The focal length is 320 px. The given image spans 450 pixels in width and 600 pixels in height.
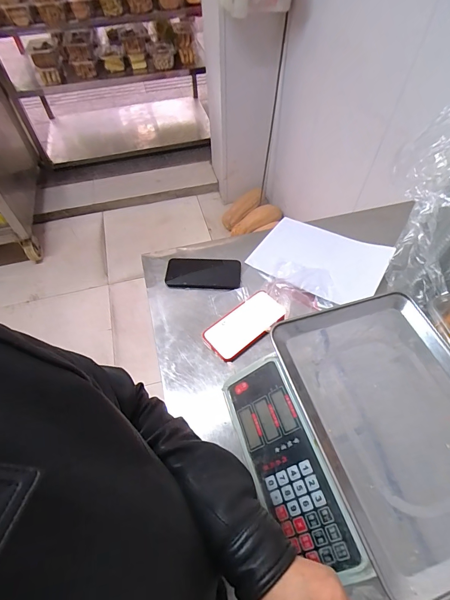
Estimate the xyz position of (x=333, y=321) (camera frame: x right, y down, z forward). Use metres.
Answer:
(0.163, 0.032, 0.484)

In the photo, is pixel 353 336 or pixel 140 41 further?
pixel 140 41

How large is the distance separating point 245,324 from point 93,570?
1.535 ft

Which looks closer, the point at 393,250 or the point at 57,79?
the point at 393,250

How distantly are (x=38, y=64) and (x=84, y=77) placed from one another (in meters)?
0.23

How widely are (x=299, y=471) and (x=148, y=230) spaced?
1.66 metres

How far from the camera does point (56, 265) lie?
5.751 ft

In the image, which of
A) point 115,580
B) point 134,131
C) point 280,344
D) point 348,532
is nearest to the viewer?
point 115,580

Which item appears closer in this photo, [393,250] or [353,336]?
[353,336]

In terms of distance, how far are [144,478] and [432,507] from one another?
0.33 m

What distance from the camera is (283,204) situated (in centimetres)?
173.7

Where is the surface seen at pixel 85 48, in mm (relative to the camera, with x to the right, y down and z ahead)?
(-740, -1331, 1709)

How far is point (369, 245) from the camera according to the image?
0.72 meters

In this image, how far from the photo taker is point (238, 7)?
1.21 m

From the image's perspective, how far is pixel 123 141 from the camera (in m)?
2.37

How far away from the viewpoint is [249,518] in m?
0.28

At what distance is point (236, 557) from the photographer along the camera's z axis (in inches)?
10.18

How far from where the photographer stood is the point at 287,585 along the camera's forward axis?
0.25 meters

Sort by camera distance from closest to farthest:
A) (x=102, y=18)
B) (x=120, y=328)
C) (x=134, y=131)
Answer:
(x=120, y=328), (x=102, y=18), (x=134, y=131)

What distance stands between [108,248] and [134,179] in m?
0.51

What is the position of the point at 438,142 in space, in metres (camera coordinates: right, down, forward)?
(0.325, -0.239, 0.490)

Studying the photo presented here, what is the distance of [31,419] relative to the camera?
184mm

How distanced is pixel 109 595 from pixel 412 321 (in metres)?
0.48
